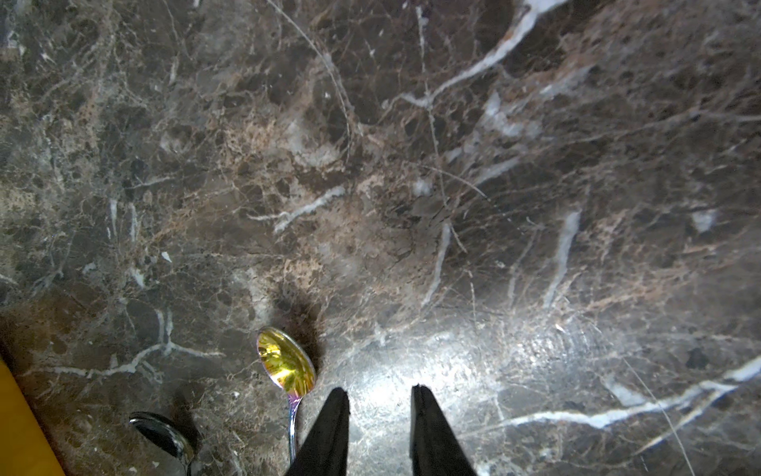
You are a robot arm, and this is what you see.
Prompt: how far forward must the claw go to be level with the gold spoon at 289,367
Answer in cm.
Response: Roughly 4.3 centimetres

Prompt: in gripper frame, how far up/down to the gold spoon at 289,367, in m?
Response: Down 0.037 metres

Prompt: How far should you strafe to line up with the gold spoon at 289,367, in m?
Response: Left 0.050 metres

